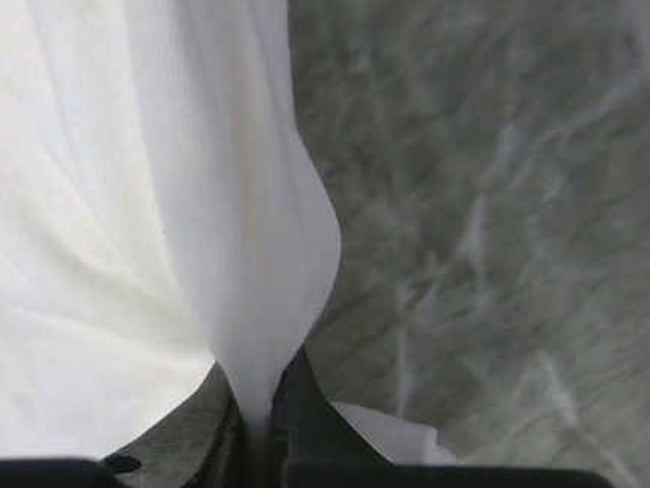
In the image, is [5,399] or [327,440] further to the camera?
[5,399]

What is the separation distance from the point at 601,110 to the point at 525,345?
7.3 cm

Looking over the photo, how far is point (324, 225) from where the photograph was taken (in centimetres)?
16.7

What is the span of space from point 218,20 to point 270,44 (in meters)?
0.015

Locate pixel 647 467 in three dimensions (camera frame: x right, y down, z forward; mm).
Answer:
(113, 79, 209)

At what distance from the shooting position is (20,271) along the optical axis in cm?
15.9

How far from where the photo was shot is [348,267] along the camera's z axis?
18.0 cm

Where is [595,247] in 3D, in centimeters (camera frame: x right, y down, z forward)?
(8.1, 0.1, 18.2)

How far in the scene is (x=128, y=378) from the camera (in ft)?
0.568

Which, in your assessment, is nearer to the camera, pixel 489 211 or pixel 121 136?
pixel 121 136

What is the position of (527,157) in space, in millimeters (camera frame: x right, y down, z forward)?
(57, -24, 173)

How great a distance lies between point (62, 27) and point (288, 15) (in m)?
0.056

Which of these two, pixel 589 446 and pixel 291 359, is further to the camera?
pixel 589 446

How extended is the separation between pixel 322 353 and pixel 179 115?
3.45 inches

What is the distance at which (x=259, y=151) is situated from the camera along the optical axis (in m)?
0.147

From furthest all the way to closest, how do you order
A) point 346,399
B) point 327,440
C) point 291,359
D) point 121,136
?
point 346,399
point 121,136
point 291,359
point 327,440

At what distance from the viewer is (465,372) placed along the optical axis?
19.3 centimetres

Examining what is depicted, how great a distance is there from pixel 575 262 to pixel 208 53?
12.3cm

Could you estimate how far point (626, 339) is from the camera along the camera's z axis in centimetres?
19.2

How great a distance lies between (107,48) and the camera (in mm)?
143

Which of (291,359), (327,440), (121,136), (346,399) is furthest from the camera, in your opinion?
(346,399)

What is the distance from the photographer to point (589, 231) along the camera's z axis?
181 mm

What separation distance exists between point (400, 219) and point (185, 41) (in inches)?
3.04
